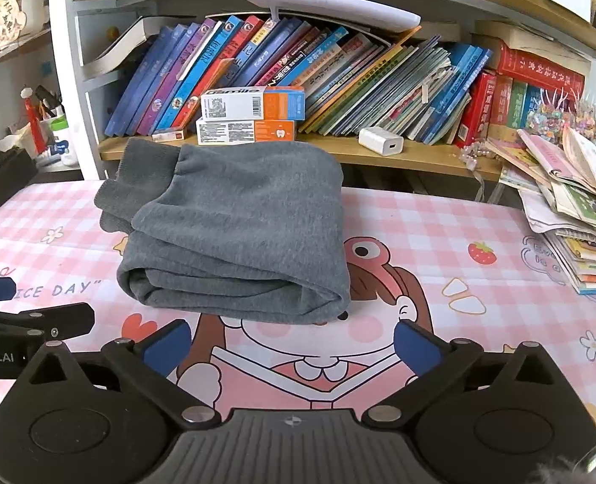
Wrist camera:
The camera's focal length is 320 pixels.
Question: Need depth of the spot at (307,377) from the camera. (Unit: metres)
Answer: about 0.212 metres

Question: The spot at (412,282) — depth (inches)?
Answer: about 11.3 inches

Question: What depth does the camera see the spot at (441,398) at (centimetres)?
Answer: about 6.1 centimetres

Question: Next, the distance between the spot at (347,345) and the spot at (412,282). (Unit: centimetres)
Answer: about 9.9 centimetres

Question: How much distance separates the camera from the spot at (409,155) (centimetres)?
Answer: about 43.2 centimetres

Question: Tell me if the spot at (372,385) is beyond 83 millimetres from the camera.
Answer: yes

